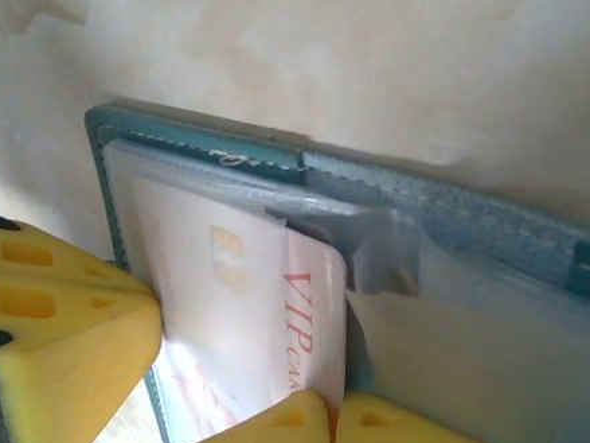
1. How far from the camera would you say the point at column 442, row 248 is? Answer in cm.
About 7.4 centimeters.
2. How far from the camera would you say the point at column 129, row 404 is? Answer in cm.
About 17.8 centimeters.
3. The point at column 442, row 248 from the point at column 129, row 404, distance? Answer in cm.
About 14.0 centimeters.
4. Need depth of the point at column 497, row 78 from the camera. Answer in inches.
About 2.4 inches.
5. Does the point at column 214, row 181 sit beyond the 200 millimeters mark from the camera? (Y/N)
N.
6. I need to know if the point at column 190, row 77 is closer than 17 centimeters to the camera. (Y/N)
Y.
